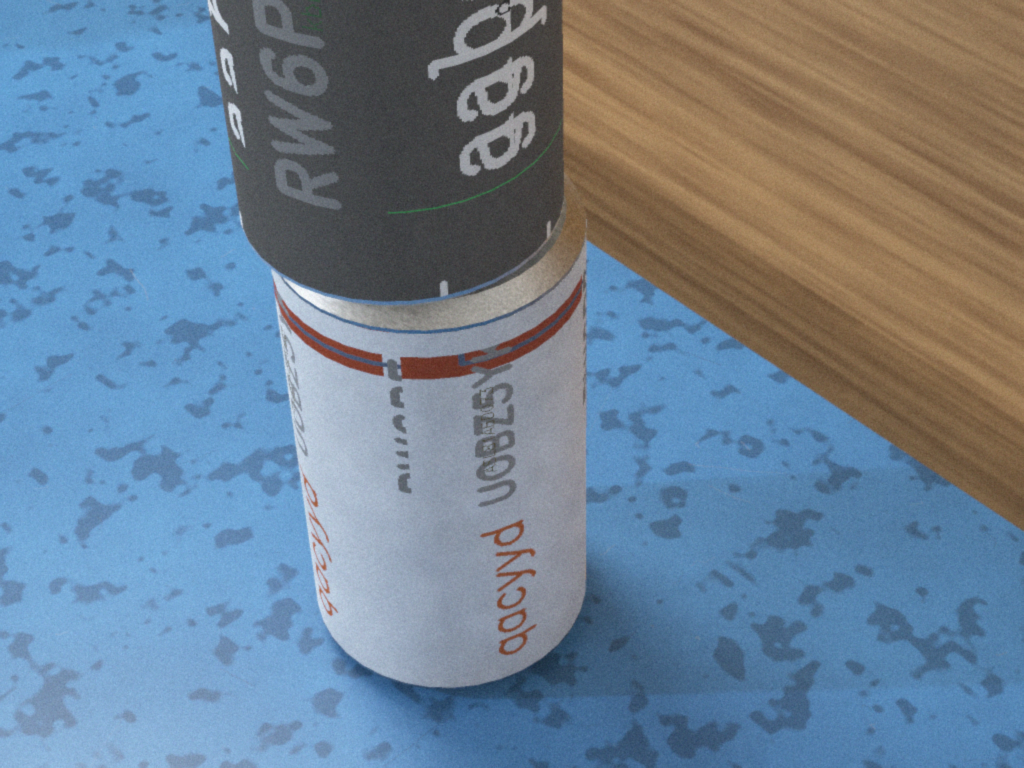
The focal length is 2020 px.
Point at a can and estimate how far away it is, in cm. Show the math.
Location: (447, 467)
Endpoints: (298, 461), (585, 421)
Span in pixels = sqrt((585 - 298)^2 + (461 - 421)^2) = 290 px
Real span ≈ 6.4 cm
Depth = focal length * real span / span in pixels = 2020 * 6.4 / 290 = 44.6 cm
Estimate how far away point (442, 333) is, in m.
0.40
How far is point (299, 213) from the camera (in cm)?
37.8
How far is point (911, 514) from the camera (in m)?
0.52
